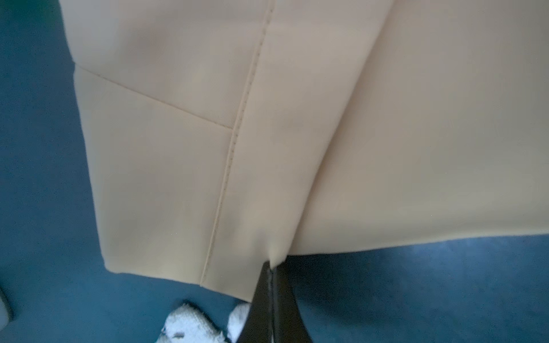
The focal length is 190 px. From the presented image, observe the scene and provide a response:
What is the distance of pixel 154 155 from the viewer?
99mm

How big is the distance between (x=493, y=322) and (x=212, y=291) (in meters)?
0.126

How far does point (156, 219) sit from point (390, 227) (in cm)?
11.9

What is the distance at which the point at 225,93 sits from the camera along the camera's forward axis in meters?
0.081

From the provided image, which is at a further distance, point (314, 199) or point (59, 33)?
point (59, 33)

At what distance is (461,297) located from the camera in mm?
74

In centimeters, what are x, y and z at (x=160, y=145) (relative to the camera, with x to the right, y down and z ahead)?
(-5.6, -1.0, 9.6)

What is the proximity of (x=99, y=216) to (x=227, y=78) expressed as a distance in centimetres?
12.5

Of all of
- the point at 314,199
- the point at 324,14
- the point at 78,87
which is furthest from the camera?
the point at 78,87

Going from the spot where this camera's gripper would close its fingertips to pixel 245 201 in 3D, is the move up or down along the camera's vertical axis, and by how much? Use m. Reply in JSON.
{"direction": "up", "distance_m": 0.035}

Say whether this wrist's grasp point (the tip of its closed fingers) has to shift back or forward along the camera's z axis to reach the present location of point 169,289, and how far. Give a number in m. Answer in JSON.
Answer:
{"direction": "forward", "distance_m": 0.032}

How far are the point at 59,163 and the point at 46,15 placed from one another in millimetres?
86

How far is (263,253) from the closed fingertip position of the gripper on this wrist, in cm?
1.1

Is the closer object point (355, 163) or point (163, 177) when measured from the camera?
point (355, 163)

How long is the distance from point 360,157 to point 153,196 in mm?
107

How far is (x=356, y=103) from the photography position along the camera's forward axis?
6.8cm

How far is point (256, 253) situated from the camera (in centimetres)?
9.7

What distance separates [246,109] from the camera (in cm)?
8.0

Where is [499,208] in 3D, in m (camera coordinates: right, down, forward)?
(0.074, 0.013, 0.062)

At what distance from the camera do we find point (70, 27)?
9.7 centimetres

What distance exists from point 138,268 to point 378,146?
0.157 m

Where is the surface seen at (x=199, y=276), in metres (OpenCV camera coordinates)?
(-0.042, 0.060, 0.113)

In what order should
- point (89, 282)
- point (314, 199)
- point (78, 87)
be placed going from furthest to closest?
point (89, 282) → point (78, 87) → point (314, 199)

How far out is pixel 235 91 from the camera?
0.261 ft

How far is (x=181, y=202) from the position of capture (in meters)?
0.103

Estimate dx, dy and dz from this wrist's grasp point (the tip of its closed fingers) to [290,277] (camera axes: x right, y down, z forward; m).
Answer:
(0.010, 0.000, 0.001)
